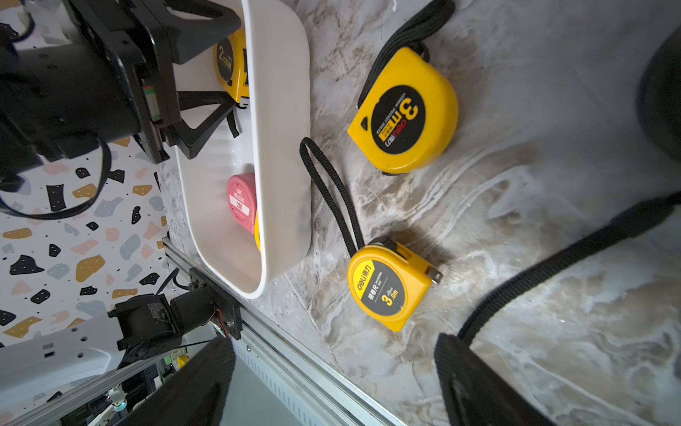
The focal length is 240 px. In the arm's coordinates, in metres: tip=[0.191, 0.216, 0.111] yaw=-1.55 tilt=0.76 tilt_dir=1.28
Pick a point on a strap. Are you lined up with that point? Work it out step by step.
Strap: at (549, 268)
Where the gripper would land if lowered vertically: (418, 274)
Gap right in the image ~ 0.059 m
Gap up in the image ~ 0.016 m
Image right, in the arm's axes = (cos(yaw), sin(yaw)) = (cos(-1.55), sin(-1.55)) = (0.021, -1.000)
Image up, in the arm's axes = (-sin(yaw), cos(yaw)) = (1.000, 0.021)
Move = gap right * image right + gap up * image up = 0.059 * (0.021, -1.000) + 0.016 * (1.000, 0.021) = (0.017, -0.059) m
Target = tip + move = (0.191, 0.216) + (0.017, -0.059) = (0.208, 0.157) m
Distance to move = sqrt(0.017**2 + (-0.059)**2) = 0.061 m
Lined up (within 0.02 m)? 0.061 >= 0.02, so no
